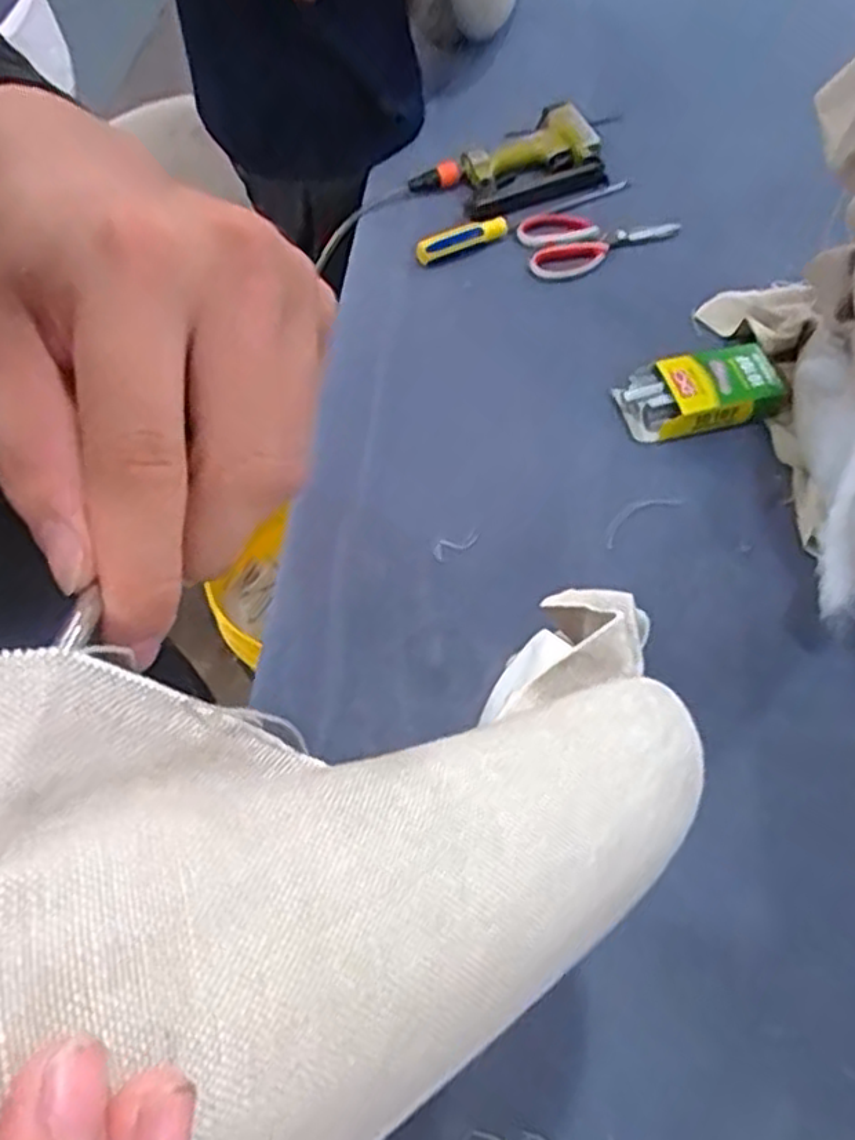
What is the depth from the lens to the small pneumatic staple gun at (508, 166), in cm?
108.5
